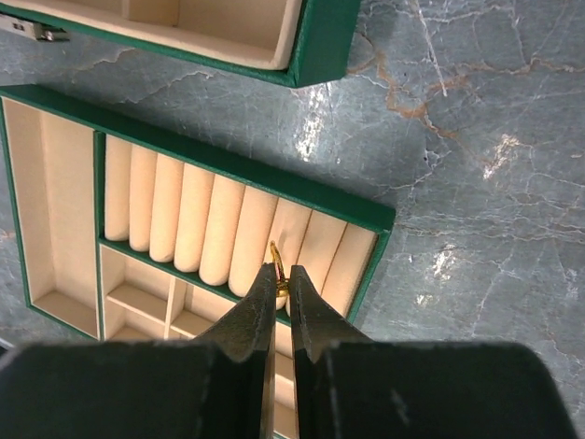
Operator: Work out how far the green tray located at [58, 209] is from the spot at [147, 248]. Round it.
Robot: 8 cm
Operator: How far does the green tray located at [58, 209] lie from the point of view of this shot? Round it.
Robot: 24 cm
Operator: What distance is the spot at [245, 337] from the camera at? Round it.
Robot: 8 cm
